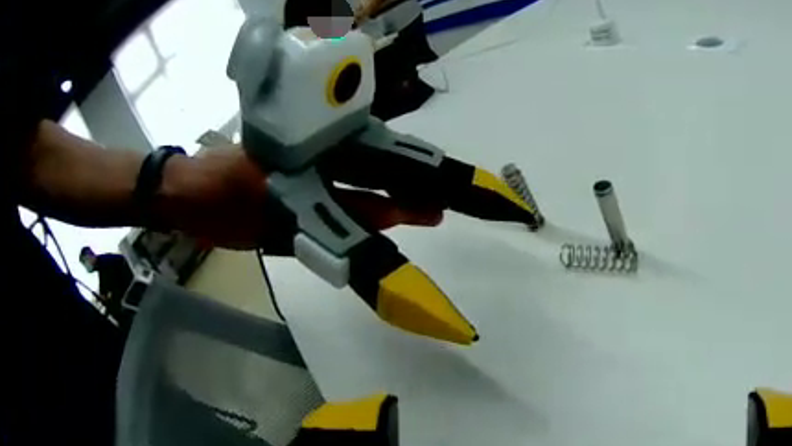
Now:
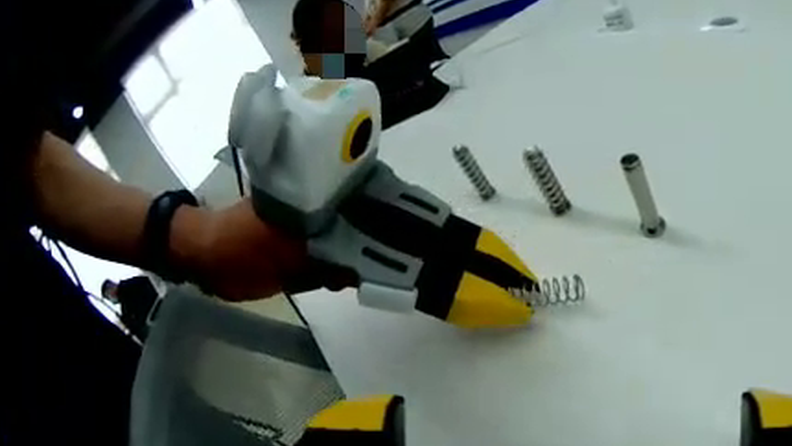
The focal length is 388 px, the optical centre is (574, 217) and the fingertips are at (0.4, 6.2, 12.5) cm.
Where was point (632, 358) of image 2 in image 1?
[606, 375]
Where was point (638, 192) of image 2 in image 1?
[609, 217]
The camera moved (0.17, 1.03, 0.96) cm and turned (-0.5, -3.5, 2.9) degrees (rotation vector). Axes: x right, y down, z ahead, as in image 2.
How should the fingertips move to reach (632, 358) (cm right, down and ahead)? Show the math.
Match in image 1: (606, 375)
Lens distortion: too large to triangulate
Estimated depth ~ 19.1 cm
Right of the camera ~ 3.0 cm
Down from the camera ~ 7.3 cm
Offset = (right, down, depth) - fingertips = (3.0, 7.3, 19.1) - (0.4, 6.2, 12.5) = (2.6, 1.1, 6.6) cm
Is that point where the fingertips would close? no
